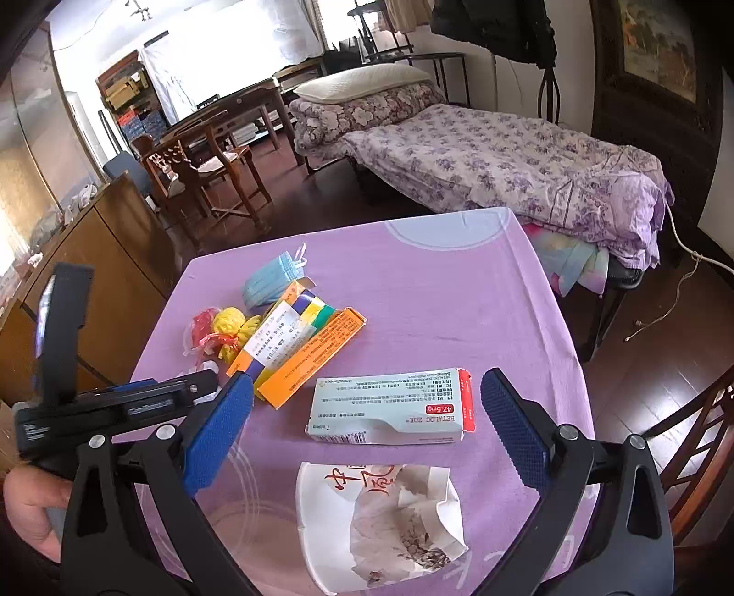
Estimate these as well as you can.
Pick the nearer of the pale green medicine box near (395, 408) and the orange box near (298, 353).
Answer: The pale green medicine box
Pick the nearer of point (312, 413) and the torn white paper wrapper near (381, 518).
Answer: The torn white paper wrapper near (381, 518)
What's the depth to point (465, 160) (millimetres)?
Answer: 699 millimetres
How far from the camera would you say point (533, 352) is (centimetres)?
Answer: 18.5 centimetres
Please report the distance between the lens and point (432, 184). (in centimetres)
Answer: 76.1 centimetres
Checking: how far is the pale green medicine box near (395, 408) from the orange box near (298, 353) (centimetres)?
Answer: 8.4 centimetres
